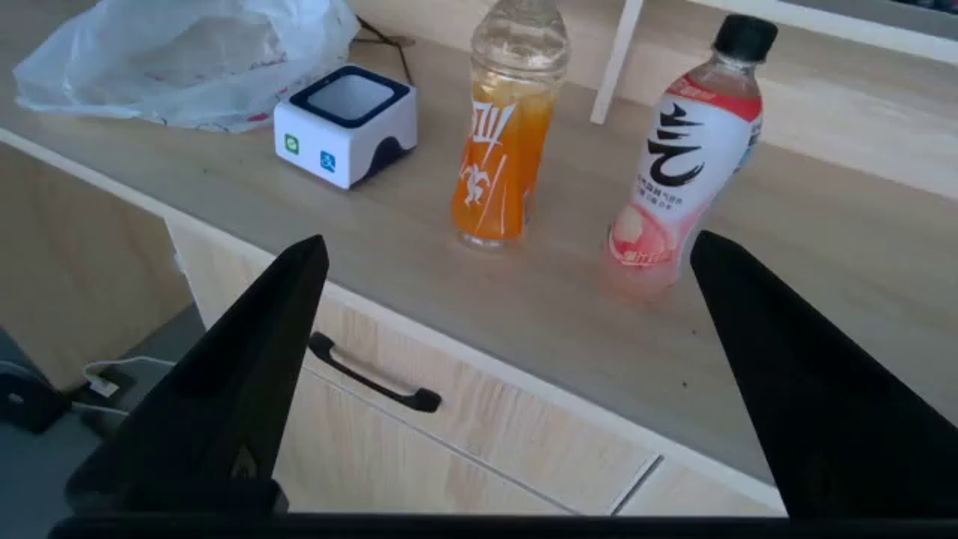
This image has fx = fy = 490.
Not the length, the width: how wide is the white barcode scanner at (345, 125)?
5.6 in

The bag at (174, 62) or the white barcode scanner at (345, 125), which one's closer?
the white barcode scanner

